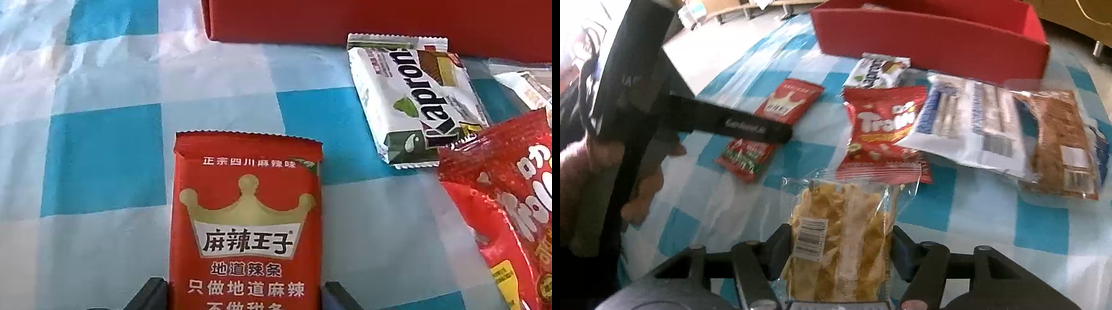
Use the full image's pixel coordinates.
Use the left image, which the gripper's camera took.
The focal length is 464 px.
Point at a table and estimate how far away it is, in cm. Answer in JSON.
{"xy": [100, 92], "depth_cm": 21.9}
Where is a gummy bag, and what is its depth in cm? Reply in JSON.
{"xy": [533, 227], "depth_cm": 16.4}
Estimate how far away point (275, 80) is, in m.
0.225
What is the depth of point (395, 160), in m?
0.188
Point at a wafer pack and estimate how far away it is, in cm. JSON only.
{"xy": [419, 97], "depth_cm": 19.9}
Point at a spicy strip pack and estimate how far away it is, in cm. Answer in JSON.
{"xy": [247, 283], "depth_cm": 15.0}
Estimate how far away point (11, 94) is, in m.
0.218
